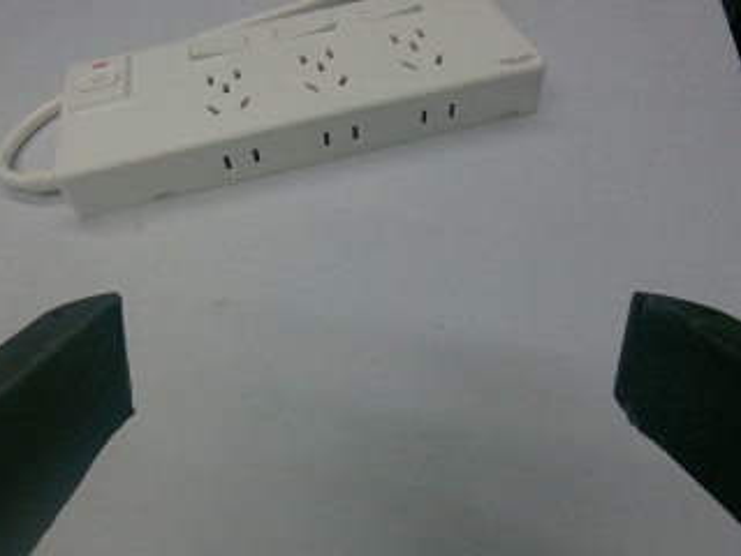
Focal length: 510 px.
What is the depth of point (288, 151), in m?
0.216
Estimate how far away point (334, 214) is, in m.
0.205
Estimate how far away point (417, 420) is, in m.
0.151
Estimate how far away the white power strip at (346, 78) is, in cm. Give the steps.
Real size ≈ 20.8 cm
Edges: (58, 146), (522, 37)
Apparent size = √((522 - 58)² + (146 - 37)²) = 477 px
Depth = focal length · real size / apparent size = 510 · 20.8 / 477 = 22.2 cm
